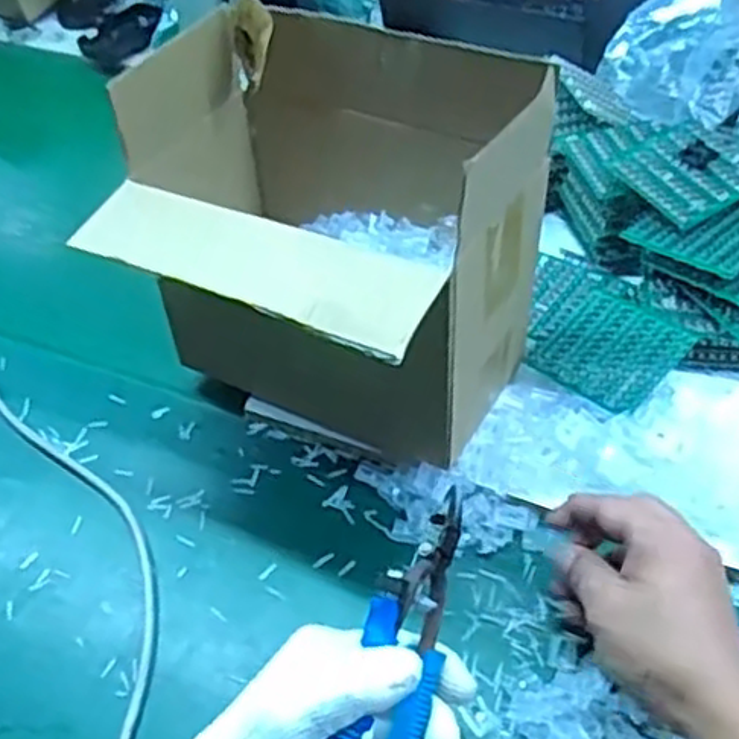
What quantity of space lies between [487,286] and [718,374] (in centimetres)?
22.0

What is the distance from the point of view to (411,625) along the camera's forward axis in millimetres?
494

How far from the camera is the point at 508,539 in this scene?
23.84 inches

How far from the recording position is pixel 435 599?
49.6cm

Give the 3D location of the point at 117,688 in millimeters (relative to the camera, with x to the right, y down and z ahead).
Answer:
(-149, 189, 554)

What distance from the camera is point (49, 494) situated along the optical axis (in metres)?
0.658

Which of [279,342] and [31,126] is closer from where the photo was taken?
[279,342]

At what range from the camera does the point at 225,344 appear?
690 mm

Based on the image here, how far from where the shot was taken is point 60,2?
1.148m

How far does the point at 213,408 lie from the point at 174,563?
13.3 centimetres

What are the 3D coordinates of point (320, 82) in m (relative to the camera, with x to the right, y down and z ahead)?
(-0.034, -0.193, 0.648)

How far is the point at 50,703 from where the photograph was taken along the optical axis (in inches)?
21.55

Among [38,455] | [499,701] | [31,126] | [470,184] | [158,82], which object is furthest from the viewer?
[31,126]

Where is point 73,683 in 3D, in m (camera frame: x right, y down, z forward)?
(-0.177, 0.187, 0.557)

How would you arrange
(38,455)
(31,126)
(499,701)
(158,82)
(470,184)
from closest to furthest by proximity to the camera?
(470,184) < (499,701) < (158,82) < (38,455) < (31,126)

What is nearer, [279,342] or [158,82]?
[158,82]

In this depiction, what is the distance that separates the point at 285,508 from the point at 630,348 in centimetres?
26.0

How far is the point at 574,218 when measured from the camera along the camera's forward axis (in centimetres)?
78.7

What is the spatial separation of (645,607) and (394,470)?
20.8 cm

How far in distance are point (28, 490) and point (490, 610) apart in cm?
33.3

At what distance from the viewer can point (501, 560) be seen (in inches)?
23.62

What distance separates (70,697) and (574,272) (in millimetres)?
460

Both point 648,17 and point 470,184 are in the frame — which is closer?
point 470,184
